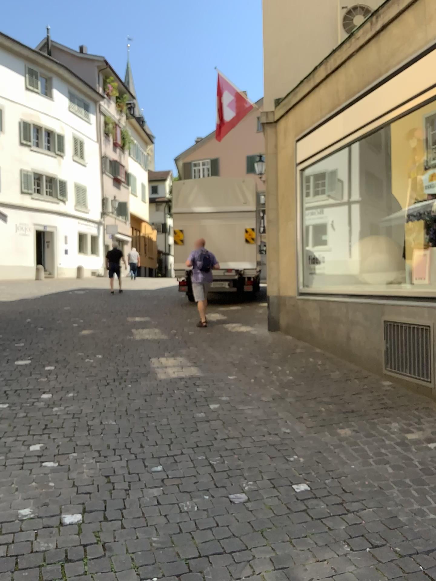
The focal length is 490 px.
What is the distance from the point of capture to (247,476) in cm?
311

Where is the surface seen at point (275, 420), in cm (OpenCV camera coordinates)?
(47, 111, 411)

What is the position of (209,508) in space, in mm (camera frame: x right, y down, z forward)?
(-56, 1229, 2729)

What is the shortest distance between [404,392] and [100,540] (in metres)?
3.39

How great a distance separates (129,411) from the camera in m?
4.32

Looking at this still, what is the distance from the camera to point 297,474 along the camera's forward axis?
316 centimetres

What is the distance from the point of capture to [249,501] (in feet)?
9.23

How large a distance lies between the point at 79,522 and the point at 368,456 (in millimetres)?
1987

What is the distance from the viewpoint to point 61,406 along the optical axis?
4.39 meters

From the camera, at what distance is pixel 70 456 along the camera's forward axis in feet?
11.0

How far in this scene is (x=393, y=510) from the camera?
8.96ft

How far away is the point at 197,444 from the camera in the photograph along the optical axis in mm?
3594

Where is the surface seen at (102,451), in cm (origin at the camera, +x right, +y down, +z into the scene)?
(-82, 115, 344)

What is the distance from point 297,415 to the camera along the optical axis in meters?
4.22
